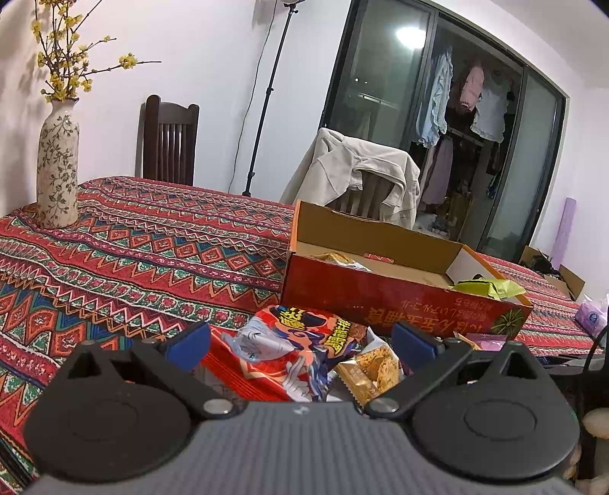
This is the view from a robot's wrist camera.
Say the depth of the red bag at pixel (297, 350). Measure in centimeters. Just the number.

16.0

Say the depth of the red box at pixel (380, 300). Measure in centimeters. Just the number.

27.0

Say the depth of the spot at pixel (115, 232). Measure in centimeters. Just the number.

34.3

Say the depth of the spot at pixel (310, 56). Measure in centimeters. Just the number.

156.0

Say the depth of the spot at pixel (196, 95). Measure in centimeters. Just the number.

97.5

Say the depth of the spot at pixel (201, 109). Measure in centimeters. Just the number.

108.2

